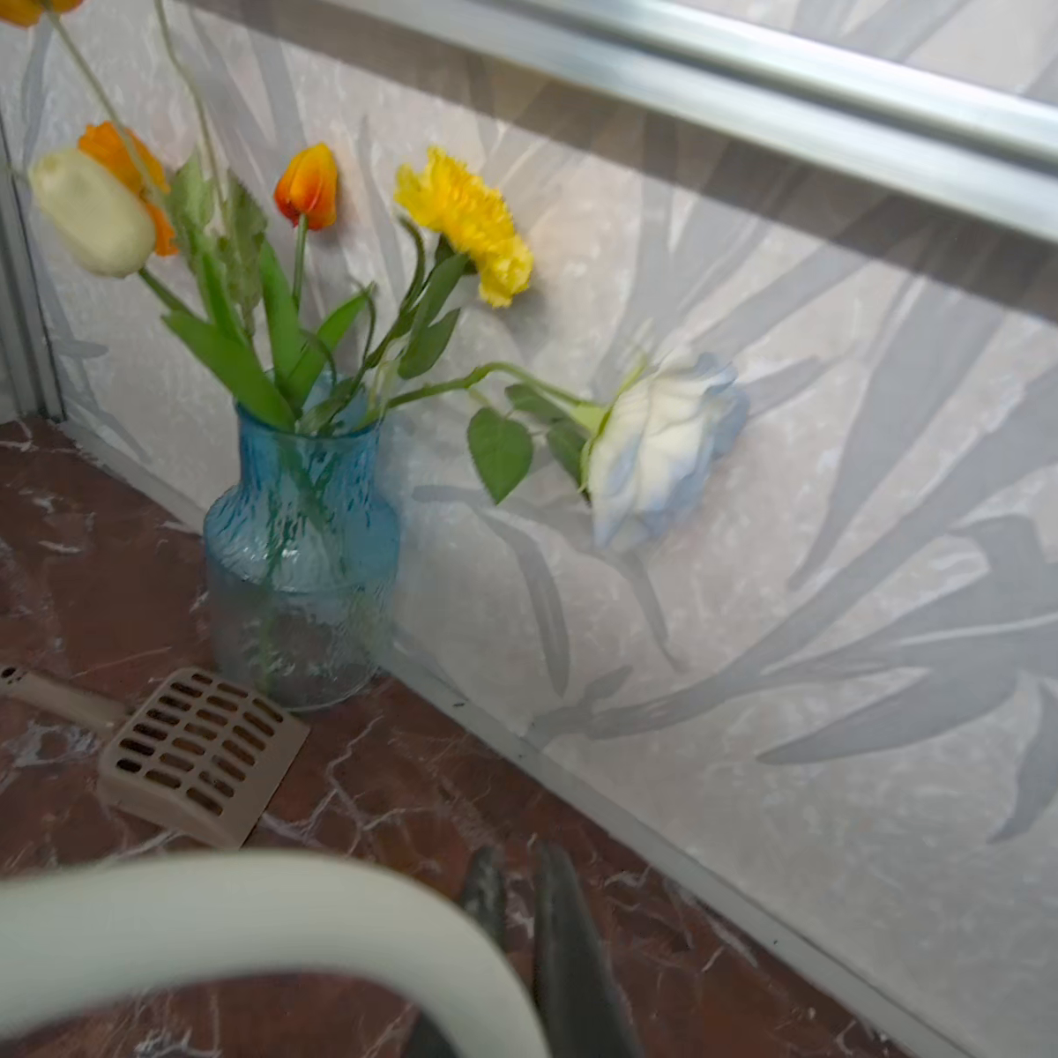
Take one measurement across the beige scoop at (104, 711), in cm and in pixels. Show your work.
True span ≈ 19.0 cm
Edge pixels: (8, 666), (273, 792)
Span in the image = sqrt((273 - 8)^2 + (792 - 666)^2) = 293 px
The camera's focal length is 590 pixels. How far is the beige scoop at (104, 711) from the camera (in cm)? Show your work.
Distance = focal length * true span / span in the image = 590 * 19.0 / 293 = 38.3 cm
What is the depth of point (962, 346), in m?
0.24
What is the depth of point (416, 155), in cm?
32.5
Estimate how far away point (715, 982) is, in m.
0.35
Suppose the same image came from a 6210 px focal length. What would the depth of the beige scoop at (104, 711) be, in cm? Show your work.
Distance = focal length * true span / span in the image = 6210 * 19.0 / 293 = 402.7 cm
